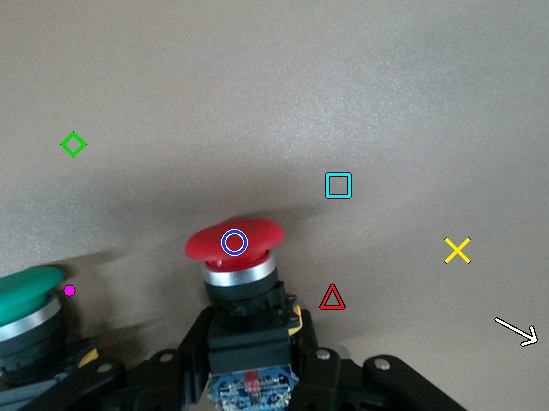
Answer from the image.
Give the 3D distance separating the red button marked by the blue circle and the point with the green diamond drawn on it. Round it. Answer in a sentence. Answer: The estimated distance from the point with the green diamond drawn on it to the red button marked by the blue circle is 9 cm.
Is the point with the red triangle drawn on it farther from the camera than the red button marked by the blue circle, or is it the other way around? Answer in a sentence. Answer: Between the point with the red triangle drawn on it and the red button marked by the blue circle, the greater distance from the camera belongs to the point with the red triangle drawn on it.
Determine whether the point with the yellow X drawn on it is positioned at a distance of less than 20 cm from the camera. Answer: yes
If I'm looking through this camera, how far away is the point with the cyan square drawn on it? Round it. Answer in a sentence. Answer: The point with the cyan square drawn on it is at a depth of 15 cm.
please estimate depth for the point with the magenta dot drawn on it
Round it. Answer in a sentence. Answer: From the lens, the point with the magenta dot drawn on it is about 16 cm away.
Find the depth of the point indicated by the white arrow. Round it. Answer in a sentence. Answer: The point indicated by the white arrow sits 16 cm from the camera.
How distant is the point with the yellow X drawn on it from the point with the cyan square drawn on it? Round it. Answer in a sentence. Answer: In the real scene, the point with the cyan square drawn on it and the point with the yellow X drawn on it are separated by 6 cm, point to point.
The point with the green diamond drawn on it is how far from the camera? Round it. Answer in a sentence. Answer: The point with the green diamond drawn on it has a depth from the camera of 15 cm.
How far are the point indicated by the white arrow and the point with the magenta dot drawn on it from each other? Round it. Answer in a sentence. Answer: The distance separating the point indicated by the white arrow and the point with the magenta dot drawn on it is roughly 23 cm.
